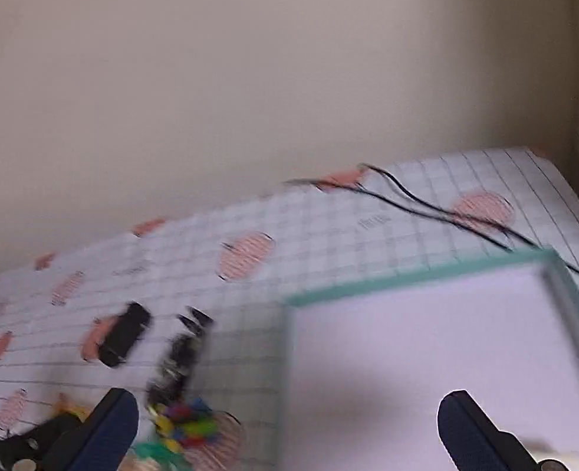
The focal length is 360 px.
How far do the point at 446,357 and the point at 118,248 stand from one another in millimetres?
457

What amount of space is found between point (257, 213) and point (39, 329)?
35.0 centimetres

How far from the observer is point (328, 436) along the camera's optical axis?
0.733 feet

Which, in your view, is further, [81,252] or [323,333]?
[81,252]

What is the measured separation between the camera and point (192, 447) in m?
0.241

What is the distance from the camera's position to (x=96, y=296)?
0.425 meters

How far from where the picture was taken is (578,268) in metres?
0.254

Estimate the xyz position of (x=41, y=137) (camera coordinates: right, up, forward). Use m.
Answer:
(-0.397, 0.169, 0.472)

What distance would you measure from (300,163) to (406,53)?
21.1 cm

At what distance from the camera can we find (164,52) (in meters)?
0.408

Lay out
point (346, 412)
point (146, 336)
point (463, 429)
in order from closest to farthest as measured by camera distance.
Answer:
point (463, 429) < point (346, 412) < point (146, 336)

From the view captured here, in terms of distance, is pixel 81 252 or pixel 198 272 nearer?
pixel 198 272

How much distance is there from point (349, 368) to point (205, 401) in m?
0.123

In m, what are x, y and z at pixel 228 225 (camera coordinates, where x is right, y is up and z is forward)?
(-0.077, 0.013, 0.459)

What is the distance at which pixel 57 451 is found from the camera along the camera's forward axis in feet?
0.196

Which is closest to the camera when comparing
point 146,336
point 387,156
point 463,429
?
point 463,429

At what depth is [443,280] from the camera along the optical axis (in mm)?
290

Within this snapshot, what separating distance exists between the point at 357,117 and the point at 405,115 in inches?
2.56

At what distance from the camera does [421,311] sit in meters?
0.278

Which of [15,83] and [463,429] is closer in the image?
[463,429]

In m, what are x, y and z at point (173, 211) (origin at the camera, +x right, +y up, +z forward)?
(-0.184, 0.040, 0.560)

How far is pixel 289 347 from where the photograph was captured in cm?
29.4

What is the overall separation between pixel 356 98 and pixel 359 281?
25.4 centimetres
